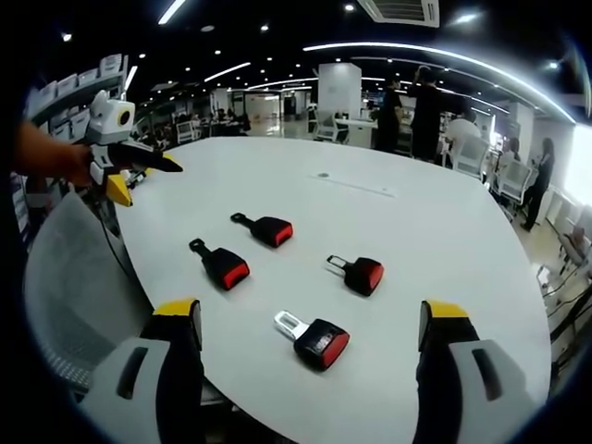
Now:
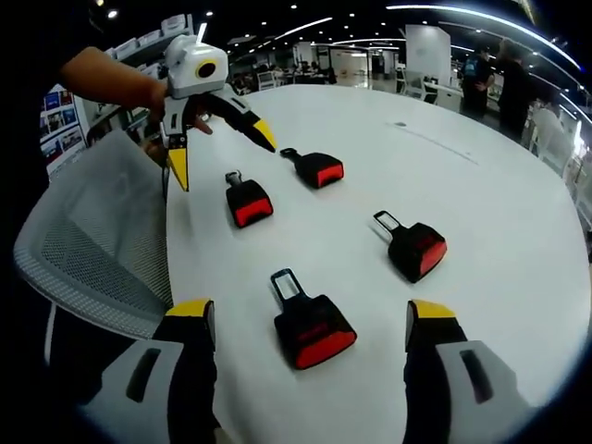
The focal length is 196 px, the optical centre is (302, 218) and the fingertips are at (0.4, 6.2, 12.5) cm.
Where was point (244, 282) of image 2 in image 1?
[253, 333]
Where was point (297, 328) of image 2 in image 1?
[312, 341]
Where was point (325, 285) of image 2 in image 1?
[313, 313]
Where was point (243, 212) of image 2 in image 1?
[228, 277]
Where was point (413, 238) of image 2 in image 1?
[359, 268]
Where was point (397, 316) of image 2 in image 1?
[365, 322]
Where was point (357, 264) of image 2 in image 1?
[326, 294]
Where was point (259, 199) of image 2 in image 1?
[238, 264]
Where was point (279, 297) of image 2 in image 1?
[287, 331]
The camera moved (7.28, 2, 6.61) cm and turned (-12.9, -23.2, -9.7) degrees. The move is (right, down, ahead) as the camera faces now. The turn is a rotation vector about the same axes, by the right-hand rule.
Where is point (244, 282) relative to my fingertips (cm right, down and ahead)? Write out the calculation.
In image 1: (253, 333)
Lens distortion: too large to triangulate
Depth ≈ 18.8 cm
Right of the camera ≈ -5.9 cm
Down from the camera ≈ 6.6 cm
From the fingertips = (right, down, depth) - fingertips = (-5.9, 6.6, 18.8) - (0.4, 6.2, 12.5) = (-6.3, 0.4, 6.3) cm
Is that point where the fingertips would close? no
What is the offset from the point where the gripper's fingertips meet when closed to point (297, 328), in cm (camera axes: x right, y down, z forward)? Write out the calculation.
In image 1: (312, 341)
Lens distortion: large, but it has little effect on this depth
Corrected for the turn = (312, 341) rotated by (12.9, 23.2, 9.7) degrees = (374, 300)
Disparity in x = 374 - 297 = 77 px
Pixels from centre = 374 - 302 = 72 px
Depth = (focal length · move right - pixels from centre · move ahead) / disparity = (196 · 7.28 - 72 · 6.61) / 77 = (1426.88 - 475.92) / 77 = 950.96 / 77 = 12.4 cm
Right of the camera ≈ -0.3 cm
Down from the camera ≈ 7.8 cm
From the fingertips = (right, down, depth) - fingertips = (-0.3, 7.8, 12.4) - (0.4, 6.2, 12.5) = (-0.7, 1.6, -0.1) cm
Is that point where the fingertips would close? maybe
